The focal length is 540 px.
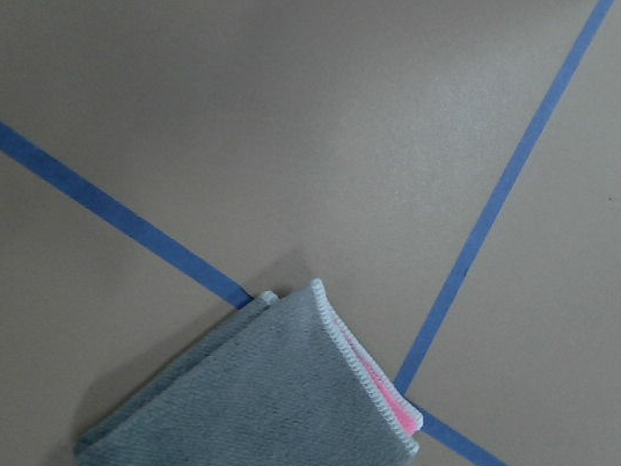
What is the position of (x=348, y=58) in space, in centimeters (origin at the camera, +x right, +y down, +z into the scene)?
(2.0, -9.3, 28.5)

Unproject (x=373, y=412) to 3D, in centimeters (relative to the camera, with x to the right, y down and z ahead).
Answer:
(3.2, 8.9, 26.8)

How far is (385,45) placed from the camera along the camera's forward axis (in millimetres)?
293

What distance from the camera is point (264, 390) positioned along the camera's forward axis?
0.26 m

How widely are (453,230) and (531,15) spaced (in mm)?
146

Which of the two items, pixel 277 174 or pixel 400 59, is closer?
pixel 277 174

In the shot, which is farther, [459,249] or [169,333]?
[459,249]

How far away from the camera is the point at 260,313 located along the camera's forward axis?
259 mm

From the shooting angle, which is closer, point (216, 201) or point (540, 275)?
point (216, 201)

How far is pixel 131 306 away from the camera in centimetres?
24.4

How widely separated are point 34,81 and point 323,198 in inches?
5.57

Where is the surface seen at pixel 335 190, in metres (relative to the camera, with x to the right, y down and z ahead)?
(0.013, -0.022, 0.280)

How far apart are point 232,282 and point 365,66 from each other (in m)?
0.14

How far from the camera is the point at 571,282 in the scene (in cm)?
33.4

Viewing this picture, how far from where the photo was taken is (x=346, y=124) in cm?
28.4

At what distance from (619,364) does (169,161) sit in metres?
0.31

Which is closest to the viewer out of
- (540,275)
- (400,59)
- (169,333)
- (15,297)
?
(15,297)

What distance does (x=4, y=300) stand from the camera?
0.742ft

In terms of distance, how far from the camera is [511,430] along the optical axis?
0.31 m

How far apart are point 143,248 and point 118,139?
0.165 feet

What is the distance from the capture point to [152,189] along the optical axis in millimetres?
248

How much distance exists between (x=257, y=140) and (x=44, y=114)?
9.5cm

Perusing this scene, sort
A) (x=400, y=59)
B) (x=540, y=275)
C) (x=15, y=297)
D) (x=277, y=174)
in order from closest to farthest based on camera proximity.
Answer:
(x=15, y=297)
(x=277, y=174)
(x=400, y=59)
(x=540, y=275)
